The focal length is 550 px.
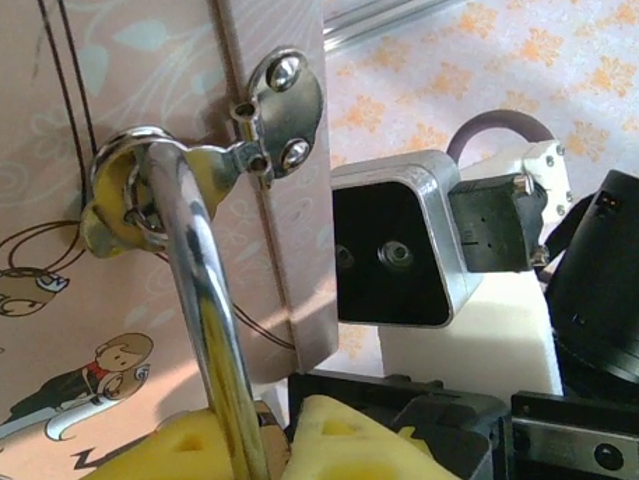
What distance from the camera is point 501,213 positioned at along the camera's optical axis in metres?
0.135

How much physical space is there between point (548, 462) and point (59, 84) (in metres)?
0.138

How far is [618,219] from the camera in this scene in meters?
0.189

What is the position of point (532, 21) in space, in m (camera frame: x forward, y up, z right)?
(0.769, 0.295, 0.285)

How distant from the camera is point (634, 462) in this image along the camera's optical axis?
0.426 feet

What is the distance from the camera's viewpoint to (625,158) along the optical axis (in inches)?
28.34

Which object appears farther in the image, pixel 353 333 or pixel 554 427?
pixel 353 333

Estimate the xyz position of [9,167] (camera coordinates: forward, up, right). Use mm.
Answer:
(65, 9, -39)

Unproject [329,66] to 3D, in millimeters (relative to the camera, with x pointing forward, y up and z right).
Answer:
(802, 252, 13)

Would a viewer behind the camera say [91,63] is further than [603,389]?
No

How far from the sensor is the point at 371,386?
6.36 inches

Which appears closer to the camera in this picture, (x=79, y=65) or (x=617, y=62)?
(x=79, y=65)

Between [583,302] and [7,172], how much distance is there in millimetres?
182

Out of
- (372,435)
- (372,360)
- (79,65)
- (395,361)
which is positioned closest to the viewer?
(79,65)

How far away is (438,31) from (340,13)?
0.139 meters

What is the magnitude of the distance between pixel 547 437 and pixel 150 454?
104 millimetres

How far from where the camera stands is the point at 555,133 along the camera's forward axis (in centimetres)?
73.9

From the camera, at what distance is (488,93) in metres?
0.761

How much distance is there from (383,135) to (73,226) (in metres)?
0.720

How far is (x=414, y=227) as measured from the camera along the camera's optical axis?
13.9 cm

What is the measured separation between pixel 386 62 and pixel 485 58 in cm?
13.3

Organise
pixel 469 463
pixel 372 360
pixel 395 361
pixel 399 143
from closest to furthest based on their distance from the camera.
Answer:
pixel 469 463 → pixel 395 361 → pixel 372 360 → pixel 399 143

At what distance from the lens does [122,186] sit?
0.073m
